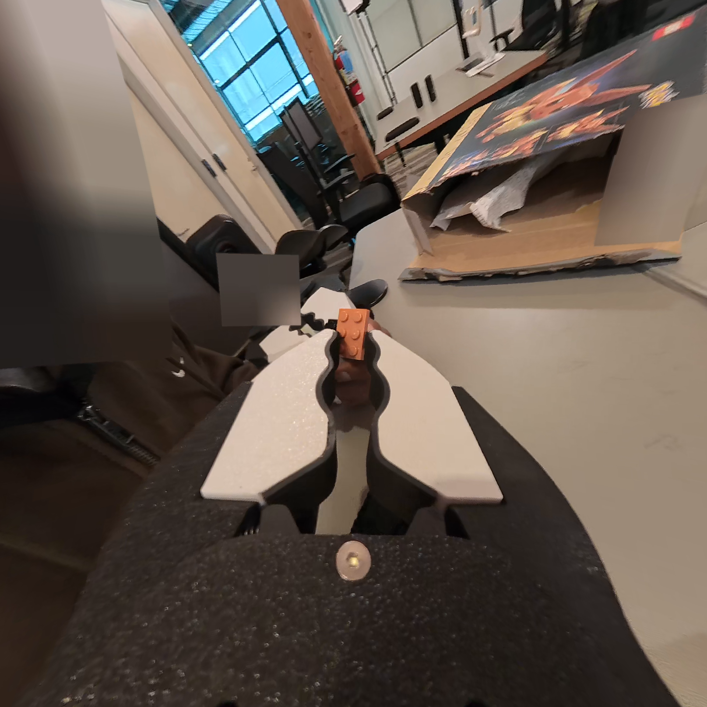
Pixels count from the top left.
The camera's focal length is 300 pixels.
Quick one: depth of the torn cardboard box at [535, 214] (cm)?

Maybe 35.3 cm.

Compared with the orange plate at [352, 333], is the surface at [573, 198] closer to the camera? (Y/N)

N

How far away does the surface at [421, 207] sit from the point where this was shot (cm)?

It's about 42.3 cm away.

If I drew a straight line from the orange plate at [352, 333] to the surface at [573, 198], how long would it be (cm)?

Around 35.9 cm.

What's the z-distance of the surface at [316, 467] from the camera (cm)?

Estimated at 7.0 cm.

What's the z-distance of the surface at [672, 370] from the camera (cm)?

That's 18.4 cm.

